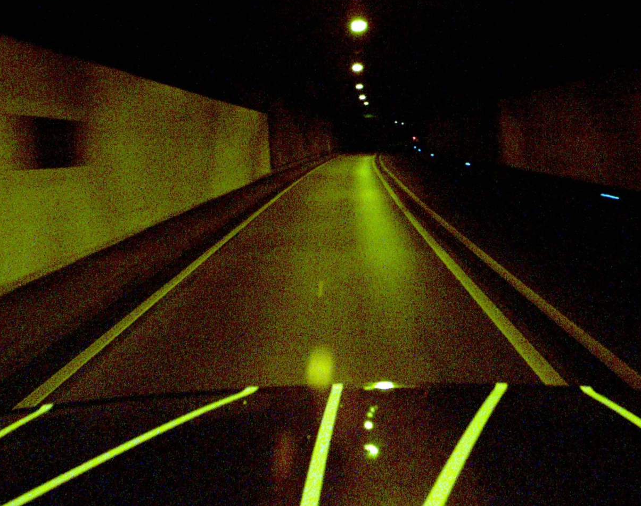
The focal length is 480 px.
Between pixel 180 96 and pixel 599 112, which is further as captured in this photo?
pixel 599 112

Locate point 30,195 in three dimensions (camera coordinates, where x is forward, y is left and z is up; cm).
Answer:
(535, 313, 65)

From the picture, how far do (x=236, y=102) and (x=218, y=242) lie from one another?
307 inches

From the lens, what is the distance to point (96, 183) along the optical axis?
6.69 m

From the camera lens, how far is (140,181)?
8081mm

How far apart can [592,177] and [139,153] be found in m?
10.6

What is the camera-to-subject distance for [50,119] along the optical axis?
18.4ft

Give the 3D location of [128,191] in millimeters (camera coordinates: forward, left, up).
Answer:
(7676, 2998, 995)

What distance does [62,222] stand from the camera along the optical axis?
5.97 metres

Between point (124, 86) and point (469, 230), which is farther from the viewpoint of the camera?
point (469, 230)

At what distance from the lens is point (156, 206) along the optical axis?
28.6 ft

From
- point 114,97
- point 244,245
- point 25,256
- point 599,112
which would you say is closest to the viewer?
point 25,256

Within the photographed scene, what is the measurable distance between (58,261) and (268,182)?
39.5 feet

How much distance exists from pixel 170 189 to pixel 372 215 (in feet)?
13.7

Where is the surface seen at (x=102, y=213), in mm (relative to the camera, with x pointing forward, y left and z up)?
(6883, 3015, 582)

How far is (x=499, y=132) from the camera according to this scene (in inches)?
753

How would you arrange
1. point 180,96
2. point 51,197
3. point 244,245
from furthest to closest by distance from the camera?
point 180,96
point 244,245
point 51,197

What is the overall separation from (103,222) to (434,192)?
959 centimetres

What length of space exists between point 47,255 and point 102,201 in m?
1.37

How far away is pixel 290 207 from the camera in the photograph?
1205 centimetres

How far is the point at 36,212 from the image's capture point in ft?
17.9

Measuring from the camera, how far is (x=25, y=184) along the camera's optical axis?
5258mm

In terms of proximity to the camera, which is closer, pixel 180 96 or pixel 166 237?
pixel 166 237
